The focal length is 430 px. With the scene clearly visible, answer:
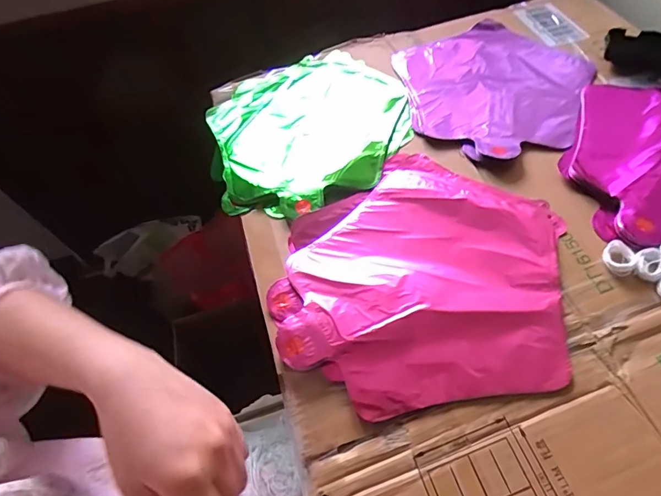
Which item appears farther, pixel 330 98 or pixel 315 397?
pixel 330 98

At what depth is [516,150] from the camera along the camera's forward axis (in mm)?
439

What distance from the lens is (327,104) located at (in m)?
0.551

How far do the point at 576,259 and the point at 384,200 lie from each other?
18.7 centimetres

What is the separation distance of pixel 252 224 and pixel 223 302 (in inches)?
20.44

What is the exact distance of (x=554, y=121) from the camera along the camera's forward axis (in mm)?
467

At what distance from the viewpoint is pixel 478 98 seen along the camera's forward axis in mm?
502

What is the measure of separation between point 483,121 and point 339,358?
315 mm

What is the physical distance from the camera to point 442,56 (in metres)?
0.566

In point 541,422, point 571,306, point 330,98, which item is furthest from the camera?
point 330,98

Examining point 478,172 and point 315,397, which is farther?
point 478,172

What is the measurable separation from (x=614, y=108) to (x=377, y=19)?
75.2 centimetres

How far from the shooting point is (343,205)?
0.436 metres

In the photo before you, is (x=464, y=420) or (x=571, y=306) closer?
(x=464, y=420)

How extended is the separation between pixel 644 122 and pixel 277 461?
0.544 metres

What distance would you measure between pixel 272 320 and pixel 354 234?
0.369 feet

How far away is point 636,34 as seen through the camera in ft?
1.729

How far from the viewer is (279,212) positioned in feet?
1.482

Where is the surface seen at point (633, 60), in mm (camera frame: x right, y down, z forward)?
(382, -237, 510)

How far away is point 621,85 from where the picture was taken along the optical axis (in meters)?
0.496

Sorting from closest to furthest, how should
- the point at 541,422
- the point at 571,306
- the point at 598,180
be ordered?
the point at 541,422
the point at 571,306
the point at 598,180

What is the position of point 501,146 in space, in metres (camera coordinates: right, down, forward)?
(0.185, -0.109, 0.446)

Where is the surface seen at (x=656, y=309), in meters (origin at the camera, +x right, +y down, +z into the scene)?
(0.271, 0.051, 0.342)
